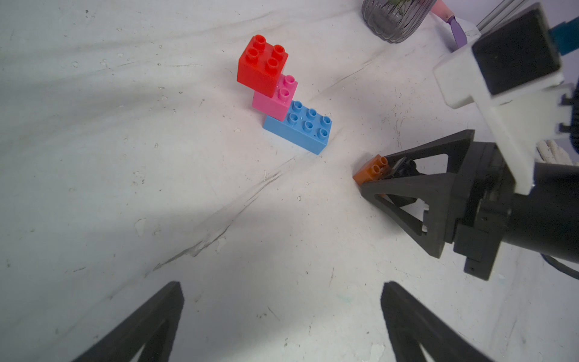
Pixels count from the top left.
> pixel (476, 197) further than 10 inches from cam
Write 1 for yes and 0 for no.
0
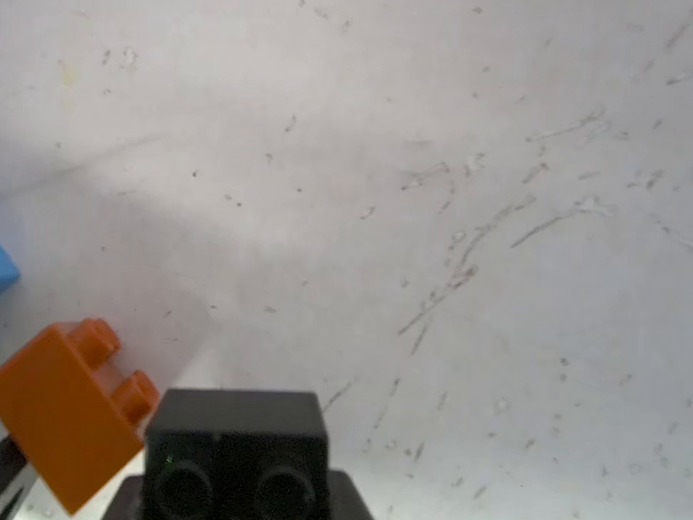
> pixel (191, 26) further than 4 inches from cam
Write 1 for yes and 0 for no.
1
